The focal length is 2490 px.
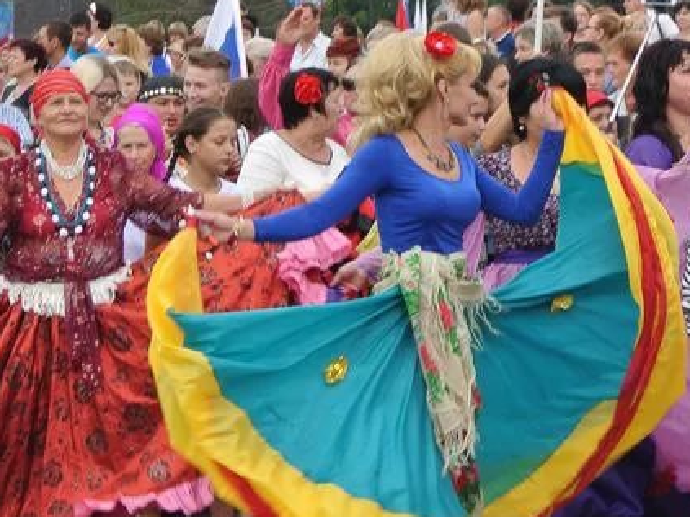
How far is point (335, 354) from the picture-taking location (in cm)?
772

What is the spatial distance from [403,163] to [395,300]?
0.44 metres

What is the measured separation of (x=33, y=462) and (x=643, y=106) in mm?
2687

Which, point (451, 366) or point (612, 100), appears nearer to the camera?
point (451, 366)

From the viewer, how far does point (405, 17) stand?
57.5 ft

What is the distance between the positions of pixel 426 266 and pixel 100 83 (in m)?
4.45

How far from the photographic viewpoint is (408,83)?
7855mm

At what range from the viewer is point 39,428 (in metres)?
9.54

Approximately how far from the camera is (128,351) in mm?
9543

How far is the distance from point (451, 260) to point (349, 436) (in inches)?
26.4

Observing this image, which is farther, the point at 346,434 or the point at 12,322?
the point at 12,322

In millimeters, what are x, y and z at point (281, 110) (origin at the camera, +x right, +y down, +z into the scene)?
(-260, -606, 10172)

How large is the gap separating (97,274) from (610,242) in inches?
91.3

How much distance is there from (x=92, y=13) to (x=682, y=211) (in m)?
10.9

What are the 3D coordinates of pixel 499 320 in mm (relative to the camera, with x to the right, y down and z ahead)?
(499, 199, 8045)

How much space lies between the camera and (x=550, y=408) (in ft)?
26.4

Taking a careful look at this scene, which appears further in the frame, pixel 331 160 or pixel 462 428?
pixel 331 160

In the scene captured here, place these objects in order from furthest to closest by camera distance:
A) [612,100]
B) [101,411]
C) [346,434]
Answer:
1. [612,100]
2. [101,411]
3. [346,434]

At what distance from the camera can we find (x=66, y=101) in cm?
951

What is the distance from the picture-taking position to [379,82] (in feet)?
25.9

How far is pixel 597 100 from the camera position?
10638 millimetres

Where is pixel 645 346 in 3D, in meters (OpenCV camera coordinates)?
(0.96, 0.28, 7.97)

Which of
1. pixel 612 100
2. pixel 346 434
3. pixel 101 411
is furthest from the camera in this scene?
pixel 612 100
